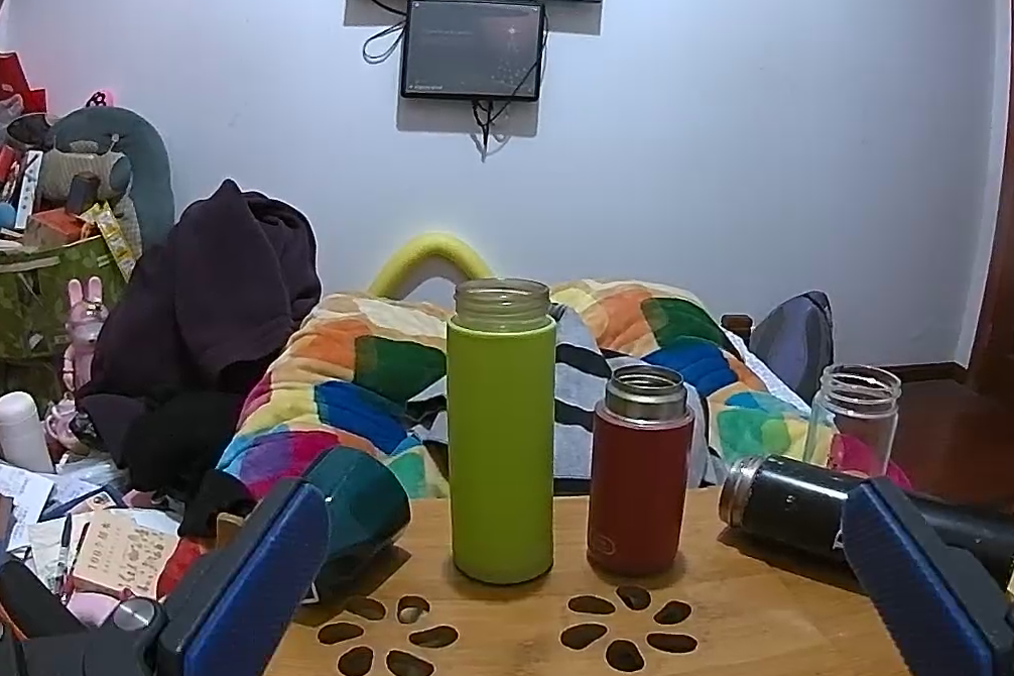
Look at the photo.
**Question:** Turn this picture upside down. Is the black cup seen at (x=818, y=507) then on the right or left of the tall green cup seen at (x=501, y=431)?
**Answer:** Left.

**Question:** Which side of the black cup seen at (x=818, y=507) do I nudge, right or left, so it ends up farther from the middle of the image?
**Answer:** Left.

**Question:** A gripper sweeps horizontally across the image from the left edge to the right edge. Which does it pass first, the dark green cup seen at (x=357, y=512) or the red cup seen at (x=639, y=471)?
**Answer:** The dark green cup.

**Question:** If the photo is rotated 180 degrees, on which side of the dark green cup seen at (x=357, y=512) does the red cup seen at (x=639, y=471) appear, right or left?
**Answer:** Left.

